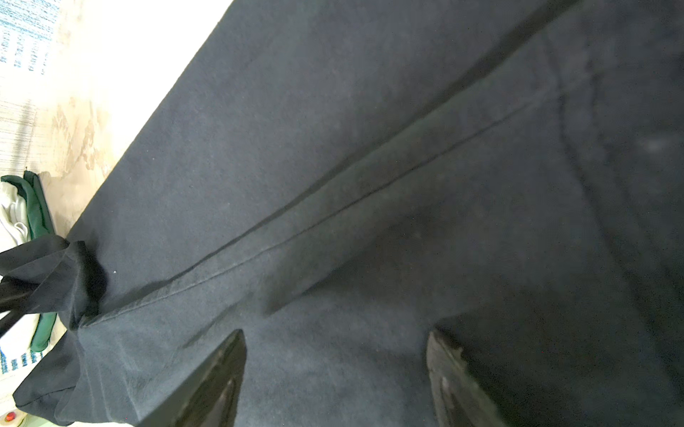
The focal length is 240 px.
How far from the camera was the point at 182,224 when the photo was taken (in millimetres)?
166

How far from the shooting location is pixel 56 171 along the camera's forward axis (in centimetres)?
36.4

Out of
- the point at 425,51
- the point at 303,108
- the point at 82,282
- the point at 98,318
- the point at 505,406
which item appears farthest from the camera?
the point at 82,282

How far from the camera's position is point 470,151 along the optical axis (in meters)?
0.081

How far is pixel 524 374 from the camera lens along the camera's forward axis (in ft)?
0.264

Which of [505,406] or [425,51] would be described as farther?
[425,51]

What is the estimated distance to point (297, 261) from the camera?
0.386ft

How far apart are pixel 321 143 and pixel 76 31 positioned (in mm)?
391

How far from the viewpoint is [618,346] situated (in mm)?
70

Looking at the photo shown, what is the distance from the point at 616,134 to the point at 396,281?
7.7cm

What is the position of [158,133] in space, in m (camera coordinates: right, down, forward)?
(-0.141, -0.057, 0.181)

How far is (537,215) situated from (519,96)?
0.113 ft

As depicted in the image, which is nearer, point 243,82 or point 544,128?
point 544,128

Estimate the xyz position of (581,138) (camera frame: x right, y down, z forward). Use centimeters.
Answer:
(6.7, -2.0, 6.7)

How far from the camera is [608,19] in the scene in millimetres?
62

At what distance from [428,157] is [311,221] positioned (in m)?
0.057

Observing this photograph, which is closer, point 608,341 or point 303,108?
point 608,341

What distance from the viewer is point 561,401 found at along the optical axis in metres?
0.076

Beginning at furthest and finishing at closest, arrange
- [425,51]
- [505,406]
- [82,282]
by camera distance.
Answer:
[82,282] > [425,51] > [505,406]

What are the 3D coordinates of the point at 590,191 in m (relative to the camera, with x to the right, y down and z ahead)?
(0.070, -0.006, 0.068)

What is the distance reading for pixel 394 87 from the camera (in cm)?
9.3

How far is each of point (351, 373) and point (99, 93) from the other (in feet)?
1.186

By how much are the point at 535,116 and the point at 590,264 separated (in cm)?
4.4
